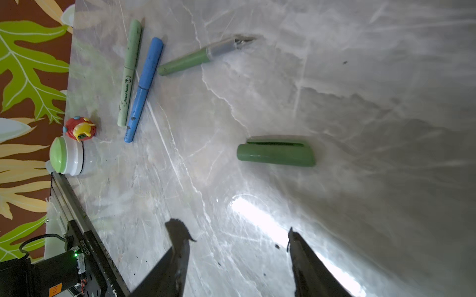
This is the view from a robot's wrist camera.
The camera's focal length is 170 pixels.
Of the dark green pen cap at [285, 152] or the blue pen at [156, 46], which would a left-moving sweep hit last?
the blue pen
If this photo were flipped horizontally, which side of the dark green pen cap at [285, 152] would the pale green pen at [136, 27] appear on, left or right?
right
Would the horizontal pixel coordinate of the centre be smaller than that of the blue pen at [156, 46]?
no
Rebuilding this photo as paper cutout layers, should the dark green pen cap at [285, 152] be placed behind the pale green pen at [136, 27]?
no
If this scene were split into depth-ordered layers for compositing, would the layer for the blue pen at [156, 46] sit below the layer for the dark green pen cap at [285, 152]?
yes
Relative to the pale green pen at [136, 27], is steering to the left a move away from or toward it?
toward
